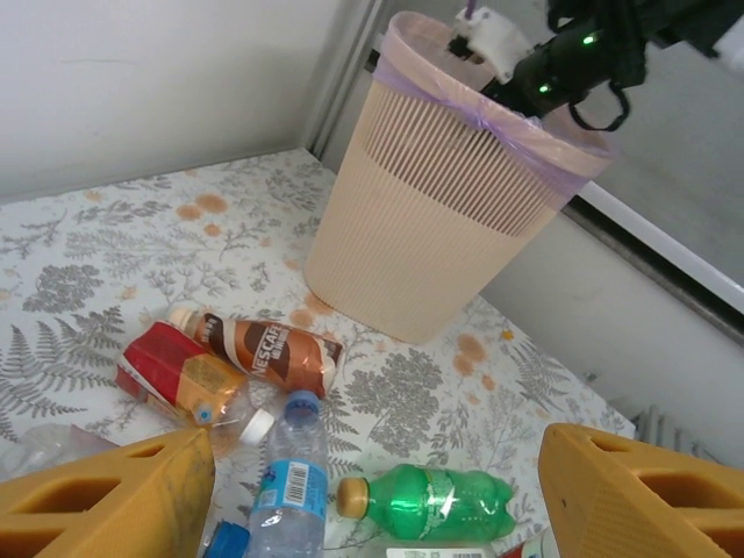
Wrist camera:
Calling sorted(objects, key=lambda o: o.y) on pixel coordinates with y pointing down, which is first, the brown coffee bottle at (267, 355) or the green bottle at (435, 501)? Answer in JSON.
Answer: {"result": "the brown coffee bottle"}
If I put my fingers on the right side of the green bottle at (435, 501), from the camera's view, are they between the green bottle at (435, 501) and the brown coffee bottle at (267, 355)? Answer in JSON.
Answer: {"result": "no"}
Pushing the green bottle at (435, 501) away from the brown coffee bottle at (267, 355): left or right, camera view? Answer in JSON.
Answer: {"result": "right"}
For a loop over y counting up from 0 in top-left-origin pixel coordinates, which is reached first, the brown coffee bottle at (267, 355) or the green bottle at (435, 501)? Answer in JSON.
Answer: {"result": "the brown coffee bottle"}
